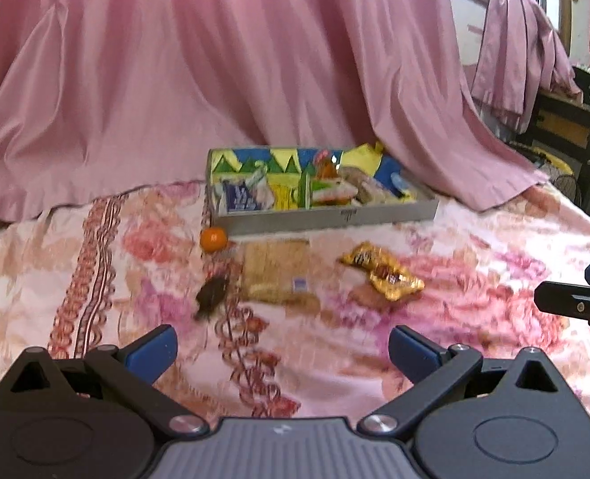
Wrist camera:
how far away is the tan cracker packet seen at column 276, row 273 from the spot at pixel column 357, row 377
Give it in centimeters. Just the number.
14
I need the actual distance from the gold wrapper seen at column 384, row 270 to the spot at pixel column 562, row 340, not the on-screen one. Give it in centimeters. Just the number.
25
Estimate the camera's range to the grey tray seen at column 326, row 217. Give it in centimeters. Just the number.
44
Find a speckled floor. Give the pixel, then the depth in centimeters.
Not visible.
